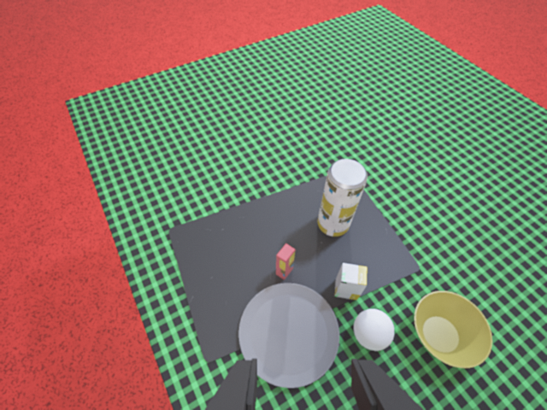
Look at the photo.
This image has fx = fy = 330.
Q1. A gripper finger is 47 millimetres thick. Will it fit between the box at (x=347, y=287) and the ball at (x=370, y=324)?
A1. nope

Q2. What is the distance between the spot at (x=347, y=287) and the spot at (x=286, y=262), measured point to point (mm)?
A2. 89 millimetres

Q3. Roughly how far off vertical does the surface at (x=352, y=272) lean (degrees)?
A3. 90 deg

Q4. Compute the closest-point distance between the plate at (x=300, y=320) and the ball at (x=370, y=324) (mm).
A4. 20 millimetres

